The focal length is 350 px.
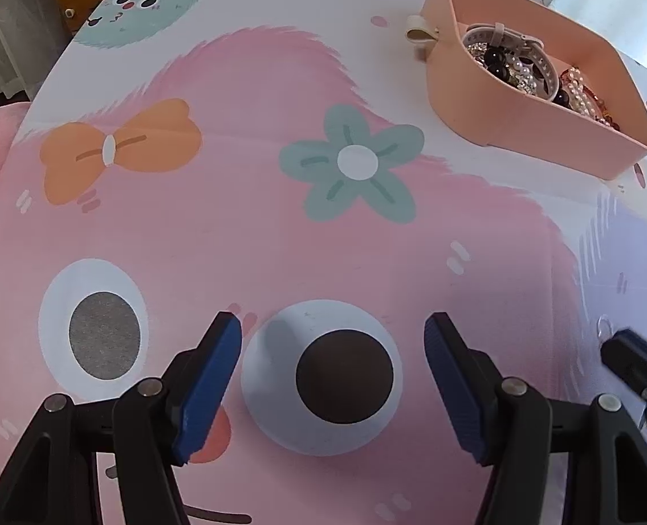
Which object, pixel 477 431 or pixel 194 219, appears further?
pixel 194 219

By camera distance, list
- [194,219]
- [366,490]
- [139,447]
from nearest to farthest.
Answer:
1. [139,447]
2. [366,490]
3. [194,219]

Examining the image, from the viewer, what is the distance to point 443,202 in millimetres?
172

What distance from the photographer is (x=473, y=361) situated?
0.288 feet

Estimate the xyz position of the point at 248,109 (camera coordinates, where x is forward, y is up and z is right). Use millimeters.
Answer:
(179, 84, -43)

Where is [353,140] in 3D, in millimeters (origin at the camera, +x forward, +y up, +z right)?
(178, 65, 16)

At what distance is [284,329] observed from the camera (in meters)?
0.149

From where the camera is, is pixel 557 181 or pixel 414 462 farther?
pixel 557 181

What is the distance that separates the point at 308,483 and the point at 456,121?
0.662ft

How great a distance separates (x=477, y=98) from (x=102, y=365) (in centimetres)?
22.9

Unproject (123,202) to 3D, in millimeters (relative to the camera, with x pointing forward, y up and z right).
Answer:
(158, 28, -103)

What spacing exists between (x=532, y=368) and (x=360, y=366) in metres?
0.091

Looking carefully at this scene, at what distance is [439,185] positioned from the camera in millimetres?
175

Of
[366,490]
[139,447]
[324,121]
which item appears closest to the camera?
[139,447]

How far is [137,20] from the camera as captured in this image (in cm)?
19.6

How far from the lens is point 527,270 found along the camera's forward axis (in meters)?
0.166

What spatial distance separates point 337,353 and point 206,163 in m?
0.113

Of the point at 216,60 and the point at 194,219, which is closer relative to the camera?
the point at 194,219

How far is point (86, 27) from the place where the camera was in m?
0.192

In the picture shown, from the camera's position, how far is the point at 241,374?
0.143 m

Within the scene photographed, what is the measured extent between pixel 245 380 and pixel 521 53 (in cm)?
24.4

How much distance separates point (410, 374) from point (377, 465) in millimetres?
45

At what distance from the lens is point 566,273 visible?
16.8 cm
